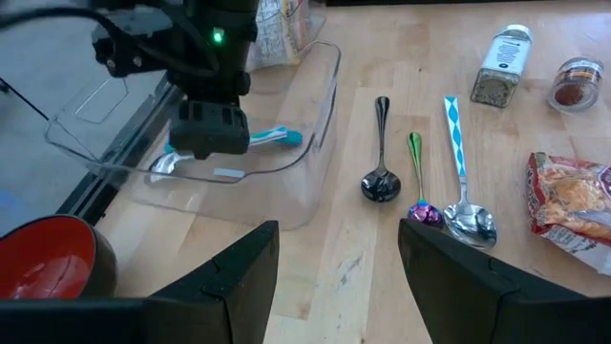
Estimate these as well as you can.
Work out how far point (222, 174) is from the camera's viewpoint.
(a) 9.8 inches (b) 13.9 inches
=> (b) 13.9 inches
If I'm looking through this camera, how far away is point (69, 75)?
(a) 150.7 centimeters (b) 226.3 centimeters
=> (b) 226.3 centimeters
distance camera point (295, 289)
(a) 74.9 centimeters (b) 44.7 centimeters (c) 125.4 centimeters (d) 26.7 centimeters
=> (d) 26.7 centimeters
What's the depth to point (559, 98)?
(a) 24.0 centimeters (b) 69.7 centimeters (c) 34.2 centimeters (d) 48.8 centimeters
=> (c) 34.2 centimeters
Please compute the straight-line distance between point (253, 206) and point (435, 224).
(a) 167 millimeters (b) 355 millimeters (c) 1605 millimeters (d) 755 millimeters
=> (a) 167 millimeters
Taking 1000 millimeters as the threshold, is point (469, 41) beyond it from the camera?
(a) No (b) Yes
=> (a) No
